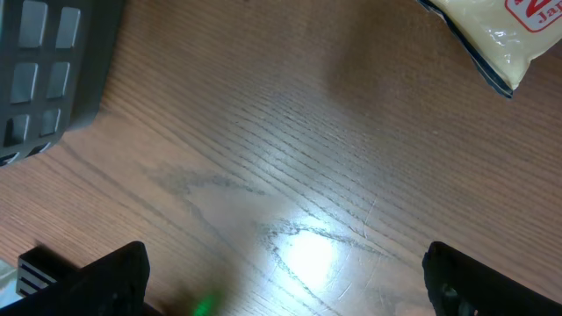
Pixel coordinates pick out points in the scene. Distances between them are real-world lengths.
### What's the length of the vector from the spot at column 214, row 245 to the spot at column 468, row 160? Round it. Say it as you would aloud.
eight inches

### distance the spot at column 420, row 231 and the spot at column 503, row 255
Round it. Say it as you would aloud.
two inches

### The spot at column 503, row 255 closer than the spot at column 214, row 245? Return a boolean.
true

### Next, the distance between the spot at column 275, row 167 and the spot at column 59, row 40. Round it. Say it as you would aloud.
six inches

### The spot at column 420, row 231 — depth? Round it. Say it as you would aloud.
eight inches

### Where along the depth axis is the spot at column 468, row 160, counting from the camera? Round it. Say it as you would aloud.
seven inches

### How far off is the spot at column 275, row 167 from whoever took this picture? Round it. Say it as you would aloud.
nine inches

